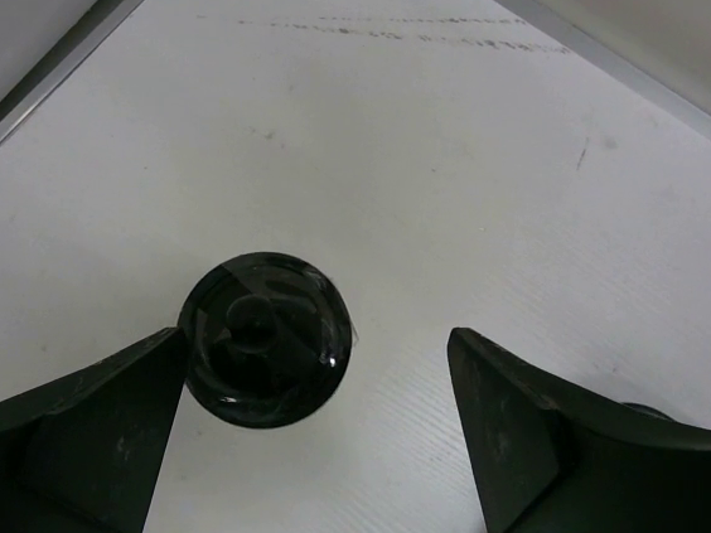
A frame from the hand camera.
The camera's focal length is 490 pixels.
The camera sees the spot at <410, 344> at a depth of 28.2 centimeters.
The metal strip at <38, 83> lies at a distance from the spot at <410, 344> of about 28.3 centimeters.
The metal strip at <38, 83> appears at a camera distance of 30.3 centimeters.
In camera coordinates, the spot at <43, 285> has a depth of 26.9 centimeters.
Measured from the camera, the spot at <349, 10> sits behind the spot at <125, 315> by 6.5 centimeters.
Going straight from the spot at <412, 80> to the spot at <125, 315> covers 23.0 centimeters.
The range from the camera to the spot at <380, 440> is 26.7 centimeters.
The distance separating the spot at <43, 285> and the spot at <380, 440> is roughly 20.9 centimeters.
